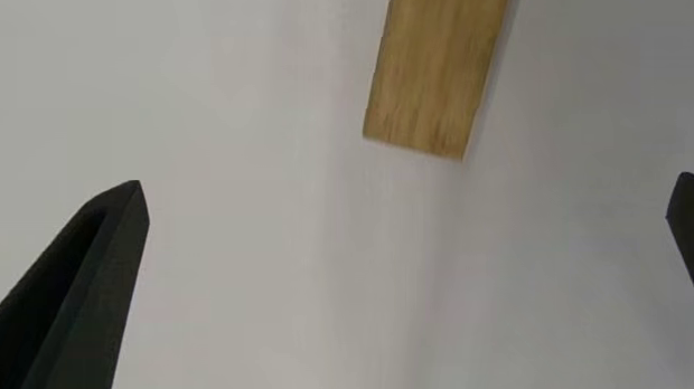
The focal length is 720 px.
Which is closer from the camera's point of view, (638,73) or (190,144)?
(638,73)

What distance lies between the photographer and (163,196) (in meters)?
0.256

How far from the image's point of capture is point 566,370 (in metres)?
0.256

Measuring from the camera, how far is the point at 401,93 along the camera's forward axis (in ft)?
0.616

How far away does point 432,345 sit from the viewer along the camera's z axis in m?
0.261

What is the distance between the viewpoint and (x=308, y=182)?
24.3cm

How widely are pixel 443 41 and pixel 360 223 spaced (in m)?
0.083

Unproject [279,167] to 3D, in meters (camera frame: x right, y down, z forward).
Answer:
(-0.022, -0.009, 0.243)

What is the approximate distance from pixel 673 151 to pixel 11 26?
213mm

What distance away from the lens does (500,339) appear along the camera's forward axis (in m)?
0.255

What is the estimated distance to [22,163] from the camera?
261 mm

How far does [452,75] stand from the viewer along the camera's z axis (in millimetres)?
184

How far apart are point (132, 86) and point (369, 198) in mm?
86

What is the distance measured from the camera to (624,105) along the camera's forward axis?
0.213m

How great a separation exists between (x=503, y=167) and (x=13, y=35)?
6.47 inches

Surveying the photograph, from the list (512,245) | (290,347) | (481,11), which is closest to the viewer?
(481,11)

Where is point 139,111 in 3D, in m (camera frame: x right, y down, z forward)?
(-0.069, -0.027, 0.243)

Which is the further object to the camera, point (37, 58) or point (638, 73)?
point (37, 58)

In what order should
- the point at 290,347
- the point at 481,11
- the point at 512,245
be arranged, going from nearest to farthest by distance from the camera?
the point at 481,11 → the point at 512,245 → the point at 290,347

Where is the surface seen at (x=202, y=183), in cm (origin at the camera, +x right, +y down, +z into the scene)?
(-5.0, -0.3, 25.1)

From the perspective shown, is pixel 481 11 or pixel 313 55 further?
pixel 313 55

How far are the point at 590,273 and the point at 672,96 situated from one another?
0.063m

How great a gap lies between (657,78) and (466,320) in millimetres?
102
